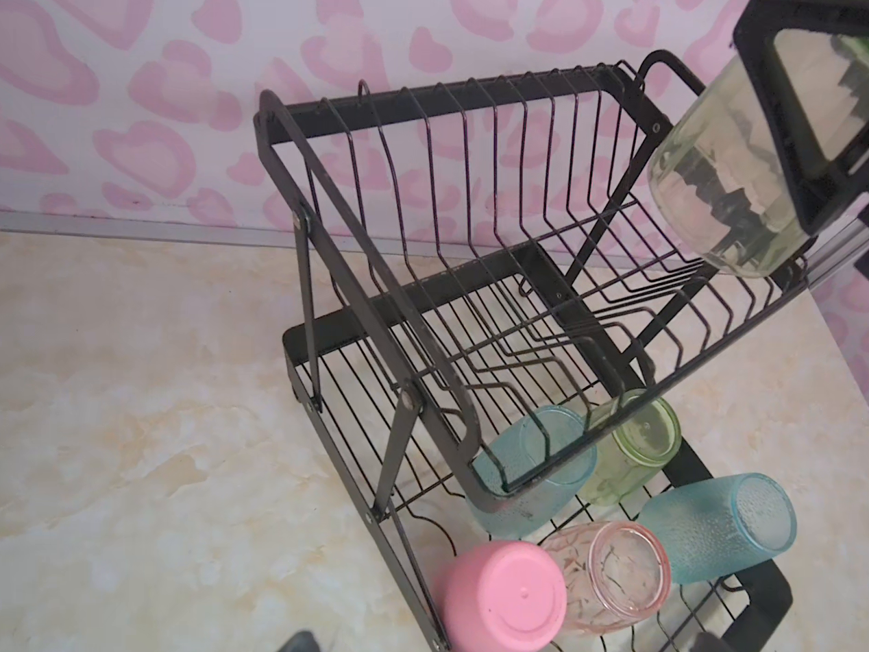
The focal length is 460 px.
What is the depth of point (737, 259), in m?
0.219
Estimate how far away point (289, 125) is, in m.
0.179
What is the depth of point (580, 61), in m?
0.419
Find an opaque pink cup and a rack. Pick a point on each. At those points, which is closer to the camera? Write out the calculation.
Opaque pink cup: at (501, 594), depth ≈ 27.3 cm
Rack: at (569, 312), depth ≈ 49.9 cm
Comparison: 27.3 < 49.9
Closer: opaque pink cup
